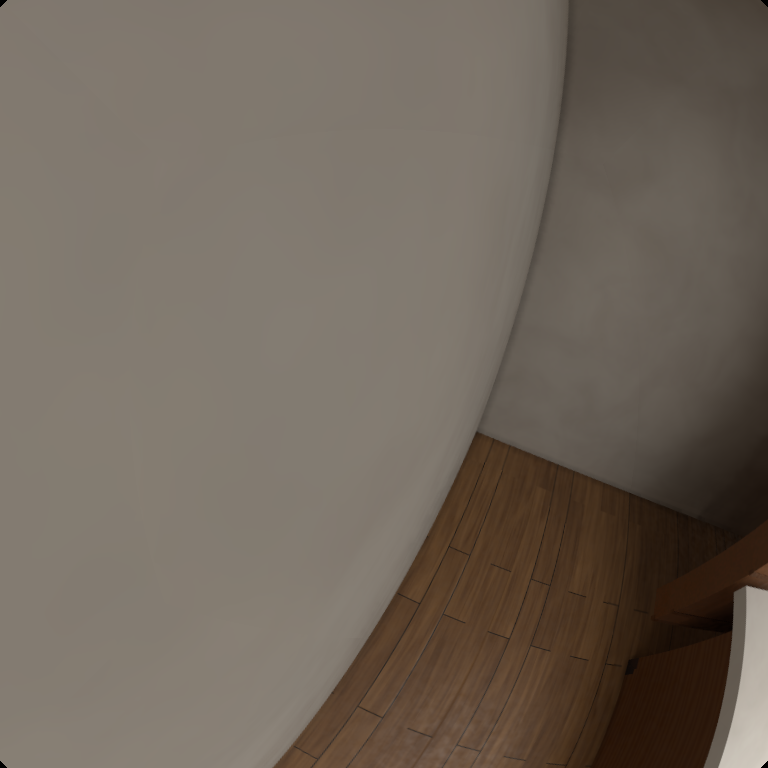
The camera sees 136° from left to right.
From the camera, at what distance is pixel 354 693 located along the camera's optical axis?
101.2cm

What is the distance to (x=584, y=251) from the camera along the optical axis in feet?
3.972

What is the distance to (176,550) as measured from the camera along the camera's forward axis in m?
0.051

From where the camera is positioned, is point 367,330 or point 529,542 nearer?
point 367,330

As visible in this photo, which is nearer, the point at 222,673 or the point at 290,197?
the point at 290,197

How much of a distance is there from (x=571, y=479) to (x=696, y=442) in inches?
36.60

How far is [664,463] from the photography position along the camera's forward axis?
1534mm

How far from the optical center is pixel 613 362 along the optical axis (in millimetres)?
1429

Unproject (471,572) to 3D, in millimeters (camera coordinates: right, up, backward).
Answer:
(471, -1015, -1500)

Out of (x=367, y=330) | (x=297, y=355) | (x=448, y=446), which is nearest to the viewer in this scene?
(x=297, y=355)

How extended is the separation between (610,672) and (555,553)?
86.3cm

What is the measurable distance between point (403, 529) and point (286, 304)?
1.332ft

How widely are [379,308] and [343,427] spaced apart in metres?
0.041

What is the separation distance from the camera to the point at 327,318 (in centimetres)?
7.5

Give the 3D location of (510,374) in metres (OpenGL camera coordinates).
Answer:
(0.751, 0.056, -1.827)

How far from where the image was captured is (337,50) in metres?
0.037

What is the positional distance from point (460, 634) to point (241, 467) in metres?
1.752

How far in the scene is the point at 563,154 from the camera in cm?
99.4

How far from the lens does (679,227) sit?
2.875ft

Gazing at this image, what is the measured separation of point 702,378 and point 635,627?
148.3cm

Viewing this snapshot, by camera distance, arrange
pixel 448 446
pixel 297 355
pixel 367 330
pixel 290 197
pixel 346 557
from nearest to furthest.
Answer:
pixel 290 197 → pixel 297 355 → pixel 367 330 → pixel 346 557 → pixel 448 446

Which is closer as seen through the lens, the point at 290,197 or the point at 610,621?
the point at 290,197

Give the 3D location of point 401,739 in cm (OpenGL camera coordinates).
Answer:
(7.9, -161.4, -82.8)
